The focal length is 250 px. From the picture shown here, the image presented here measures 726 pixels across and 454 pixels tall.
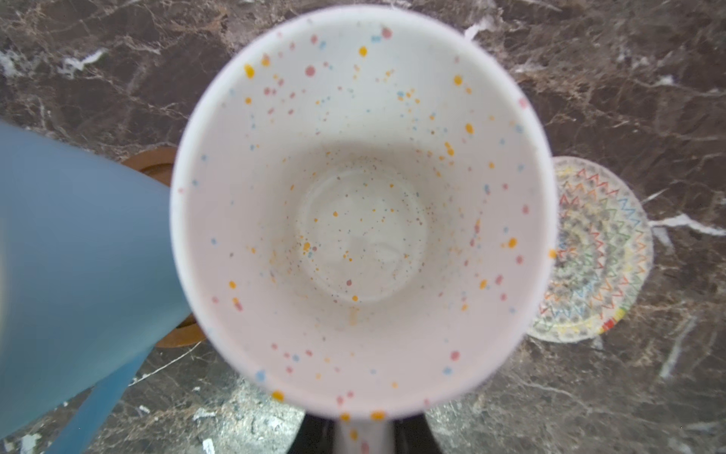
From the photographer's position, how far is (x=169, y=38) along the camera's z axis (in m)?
0.16

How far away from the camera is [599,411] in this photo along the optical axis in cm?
15.9

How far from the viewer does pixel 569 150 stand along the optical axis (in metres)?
0.16

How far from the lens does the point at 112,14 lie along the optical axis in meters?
0.16

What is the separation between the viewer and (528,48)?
166mm

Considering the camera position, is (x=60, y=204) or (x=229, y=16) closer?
(x=60, y=204)

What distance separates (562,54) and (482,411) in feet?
0.72

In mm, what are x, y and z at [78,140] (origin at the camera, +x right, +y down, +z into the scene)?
(-178, -51, 161)

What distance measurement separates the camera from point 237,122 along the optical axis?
0.213 ft

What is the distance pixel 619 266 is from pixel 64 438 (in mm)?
277

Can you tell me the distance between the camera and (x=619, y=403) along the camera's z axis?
0.524 ft

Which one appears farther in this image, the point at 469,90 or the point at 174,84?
the point at 174,84

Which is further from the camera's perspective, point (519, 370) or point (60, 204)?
point (519, 370)

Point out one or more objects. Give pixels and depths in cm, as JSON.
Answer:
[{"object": "bare beige coaster", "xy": [596, 252], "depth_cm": 15.6}, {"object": "speckled white cup", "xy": [361, 204], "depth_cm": 13.3}]

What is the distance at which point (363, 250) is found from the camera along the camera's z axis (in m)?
0.13

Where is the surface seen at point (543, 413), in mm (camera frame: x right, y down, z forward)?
(114, 109, 159)

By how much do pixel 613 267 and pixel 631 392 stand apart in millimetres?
76
